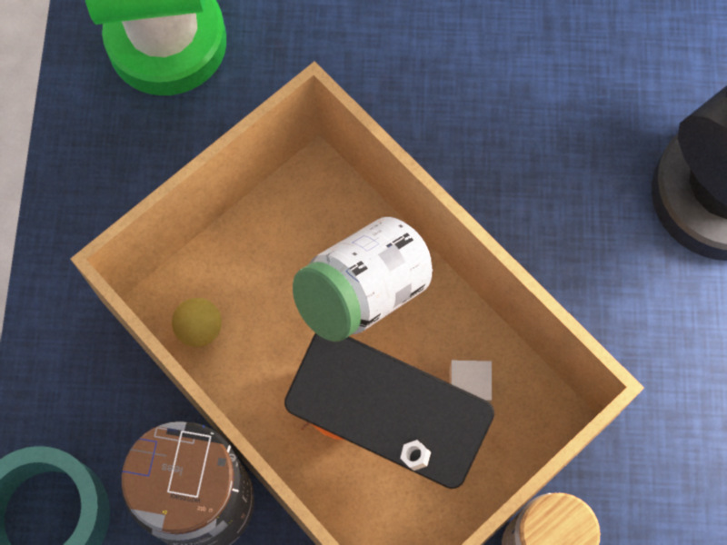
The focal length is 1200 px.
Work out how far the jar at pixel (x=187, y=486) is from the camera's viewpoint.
87.5 centimetres
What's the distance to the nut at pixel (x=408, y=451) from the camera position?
93.8 centimetres
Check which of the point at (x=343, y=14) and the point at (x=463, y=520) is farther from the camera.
The point at (x=343, y=14)
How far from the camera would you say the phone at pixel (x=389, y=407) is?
94.7 centimetres
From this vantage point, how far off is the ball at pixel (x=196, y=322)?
101.6 centimetres
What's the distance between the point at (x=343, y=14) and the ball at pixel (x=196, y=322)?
34.6 centimetres
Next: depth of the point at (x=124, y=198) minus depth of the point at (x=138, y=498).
22.7 centimetres
